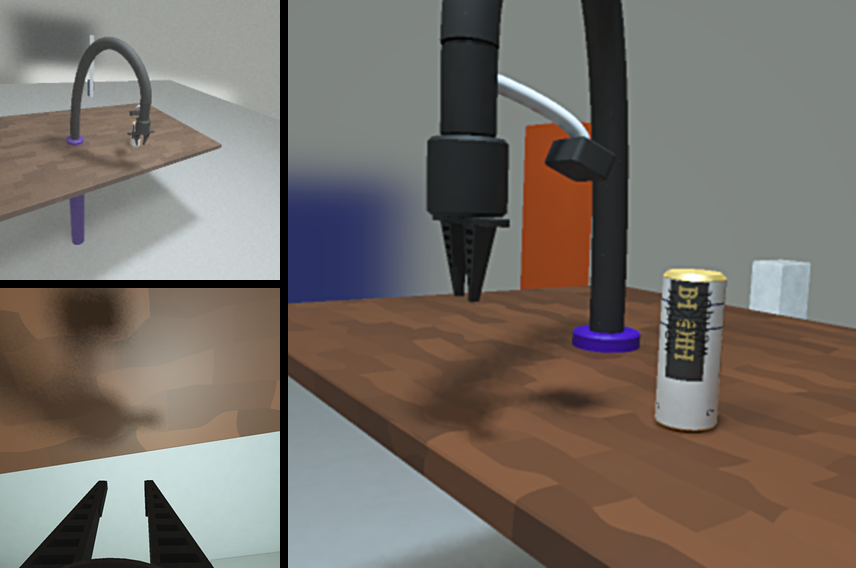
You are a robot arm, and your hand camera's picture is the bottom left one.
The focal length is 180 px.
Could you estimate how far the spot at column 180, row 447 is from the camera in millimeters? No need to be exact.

1168 millimetres

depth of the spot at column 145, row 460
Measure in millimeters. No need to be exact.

1202 millimetres

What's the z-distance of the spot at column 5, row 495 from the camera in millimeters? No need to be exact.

1305 millimetres

